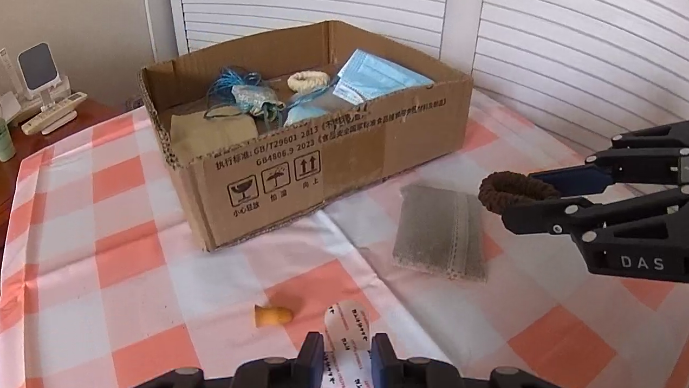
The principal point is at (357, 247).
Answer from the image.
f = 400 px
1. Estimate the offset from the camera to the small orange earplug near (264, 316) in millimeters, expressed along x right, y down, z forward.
(-50, 42, 237)
